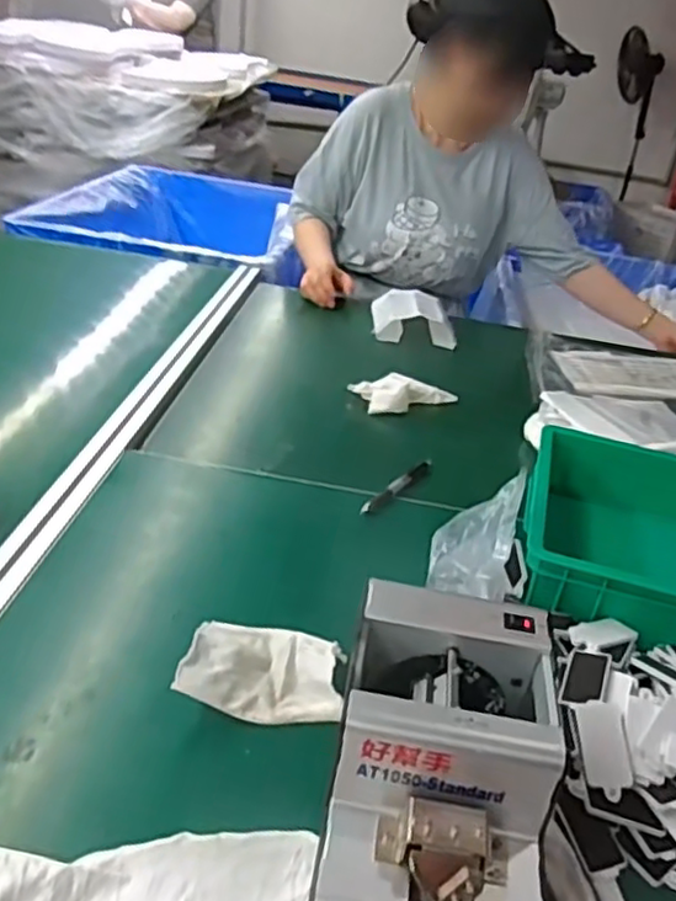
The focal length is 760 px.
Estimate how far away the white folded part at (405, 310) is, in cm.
127.2
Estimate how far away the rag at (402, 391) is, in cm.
103.5
